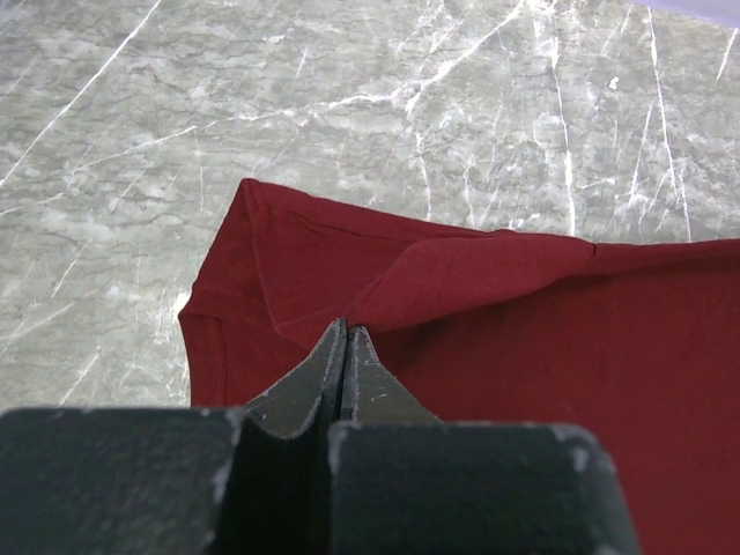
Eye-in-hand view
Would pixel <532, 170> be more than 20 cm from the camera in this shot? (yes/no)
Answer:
yes
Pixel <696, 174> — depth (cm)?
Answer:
39.7 cm or so.
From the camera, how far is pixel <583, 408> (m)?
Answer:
Roughly 0.331 m.
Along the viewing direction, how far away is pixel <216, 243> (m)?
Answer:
Pixel <216, 243> sits about 0.321 m away.
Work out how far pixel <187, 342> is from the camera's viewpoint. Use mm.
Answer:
Maybe 312 mm.
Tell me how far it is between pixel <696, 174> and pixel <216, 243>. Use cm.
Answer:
41.2 cm
